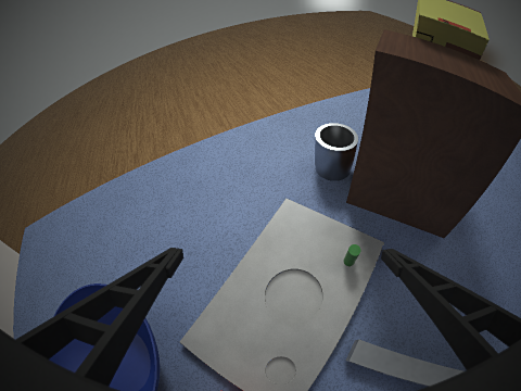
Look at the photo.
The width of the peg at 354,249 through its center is 11 mm.
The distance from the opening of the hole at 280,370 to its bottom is 3 mm.
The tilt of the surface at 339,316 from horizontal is 0 degrees.
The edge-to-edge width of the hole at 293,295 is 50 mm.
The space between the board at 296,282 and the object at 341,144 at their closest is 51 mm.
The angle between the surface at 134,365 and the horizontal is 0 degrees.
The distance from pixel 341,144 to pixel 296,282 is 170 mm.
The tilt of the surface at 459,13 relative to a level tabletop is 23 degrees.
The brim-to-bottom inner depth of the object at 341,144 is 47 mm.
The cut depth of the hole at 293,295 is 3 mm.
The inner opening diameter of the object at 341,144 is 39 mm.
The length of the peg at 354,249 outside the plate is 25 mm.
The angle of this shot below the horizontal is 52 degrees.
